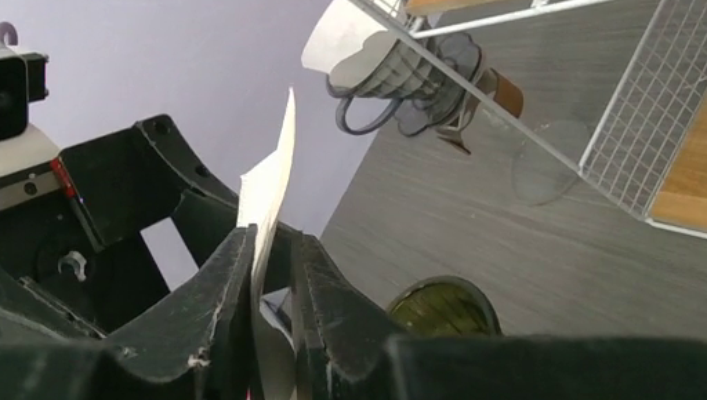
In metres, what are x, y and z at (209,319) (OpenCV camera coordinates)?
(-0.021, 0.017, 0.086)

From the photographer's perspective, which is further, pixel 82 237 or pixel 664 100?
pixel 664 100

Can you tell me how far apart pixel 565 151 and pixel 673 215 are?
13.0 cm

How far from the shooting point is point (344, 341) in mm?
80

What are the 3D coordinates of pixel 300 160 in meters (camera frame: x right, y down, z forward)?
(-0.079, -0.057, 0.859)

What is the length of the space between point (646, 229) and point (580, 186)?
76 millimetres

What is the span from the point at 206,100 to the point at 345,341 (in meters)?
0.751

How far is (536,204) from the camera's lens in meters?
0.546

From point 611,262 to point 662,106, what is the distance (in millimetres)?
120

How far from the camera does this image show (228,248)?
12.5 centimetres

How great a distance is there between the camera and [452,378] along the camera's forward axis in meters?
0.033

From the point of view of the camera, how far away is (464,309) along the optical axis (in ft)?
1.073

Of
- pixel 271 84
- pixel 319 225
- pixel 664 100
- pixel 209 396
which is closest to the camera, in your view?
pixel 209 396

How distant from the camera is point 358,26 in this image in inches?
17.15

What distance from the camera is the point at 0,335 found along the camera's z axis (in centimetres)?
20.4

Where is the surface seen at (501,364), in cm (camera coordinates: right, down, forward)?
(0.8, 0.9, 3.4)

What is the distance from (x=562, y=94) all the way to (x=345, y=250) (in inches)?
12.77

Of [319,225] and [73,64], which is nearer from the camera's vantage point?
[73,64]

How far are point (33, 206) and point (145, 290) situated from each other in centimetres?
6.5

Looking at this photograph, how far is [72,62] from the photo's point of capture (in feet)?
2.311

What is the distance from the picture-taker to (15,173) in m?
0.250

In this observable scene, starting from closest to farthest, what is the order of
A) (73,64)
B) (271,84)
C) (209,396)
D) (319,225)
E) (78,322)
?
(209,396) → (78,322) → (73,64) → (271,84) → (319,225)
